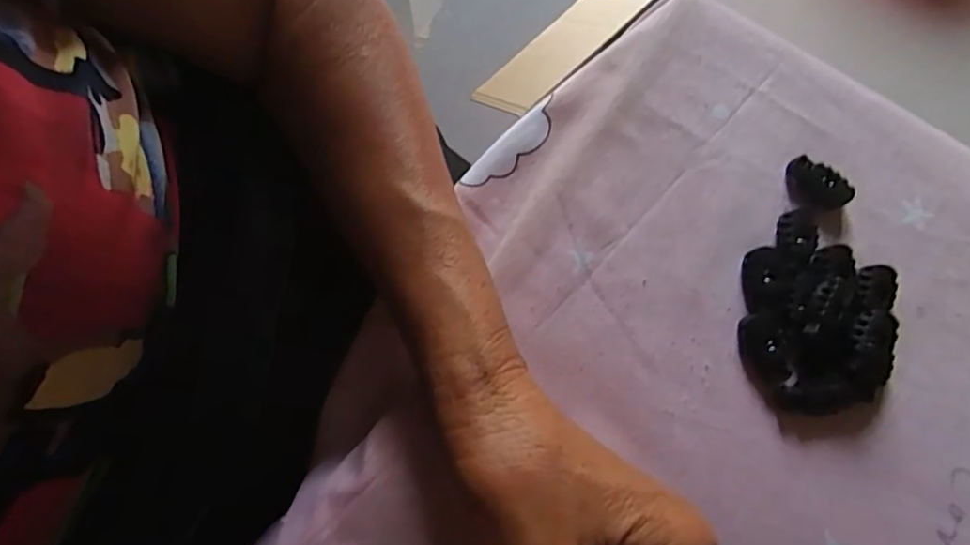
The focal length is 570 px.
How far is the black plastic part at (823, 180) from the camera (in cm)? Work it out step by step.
Edge pixels: (785, 170), (853, 199)
True span ~ 3.3 cm
Span in pixels = sqrt((853 - 785)**2 + (199 - 170)**2) = 74 px
Depth = focal length * true span / span in pixels = 570 * 3.3 / 74 = 25.4 cm
